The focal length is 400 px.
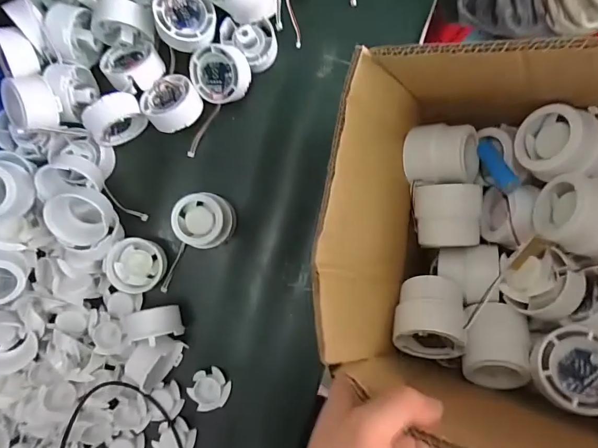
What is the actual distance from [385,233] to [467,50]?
0.14m

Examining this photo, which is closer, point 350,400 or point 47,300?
point 350,400

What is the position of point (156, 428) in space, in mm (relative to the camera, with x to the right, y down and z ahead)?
(-148, 214, 433)

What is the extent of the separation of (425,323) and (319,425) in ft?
0.35

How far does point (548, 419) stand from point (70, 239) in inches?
17.18

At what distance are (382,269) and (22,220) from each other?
34.5 centimetres

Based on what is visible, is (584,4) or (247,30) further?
(584,4)

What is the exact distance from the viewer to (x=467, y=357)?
0.30m

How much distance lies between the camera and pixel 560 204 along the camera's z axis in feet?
0.92

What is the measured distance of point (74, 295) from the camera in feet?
1.35

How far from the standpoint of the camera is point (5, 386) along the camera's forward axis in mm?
406

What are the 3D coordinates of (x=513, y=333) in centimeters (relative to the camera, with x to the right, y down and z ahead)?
(16.3, 8.3, 29.2)

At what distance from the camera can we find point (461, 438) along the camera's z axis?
263mm

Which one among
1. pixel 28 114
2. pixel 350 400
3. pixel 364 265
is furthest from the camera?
pixel 28 114

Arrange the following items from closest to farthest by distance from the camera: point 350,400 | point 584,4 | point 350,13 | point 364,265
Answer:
point 350,400 → point 364,265 → point 350,13 → point 584,4

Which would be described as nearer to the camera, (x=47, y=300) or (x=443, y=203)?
(x=443, y=203)

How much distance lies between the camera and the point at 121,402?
1.359 feet

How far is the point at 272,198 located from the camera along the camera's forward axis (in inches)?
17.55

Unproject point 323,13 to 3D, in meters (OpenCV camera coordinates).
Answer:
(0.027, -0.223, 0.424)

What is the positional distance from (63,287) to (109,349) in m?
0.07

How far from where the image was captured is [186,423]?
423 mm

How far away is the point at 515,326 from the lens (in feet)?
0.96

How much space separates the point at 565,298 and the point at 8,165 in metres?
0.49
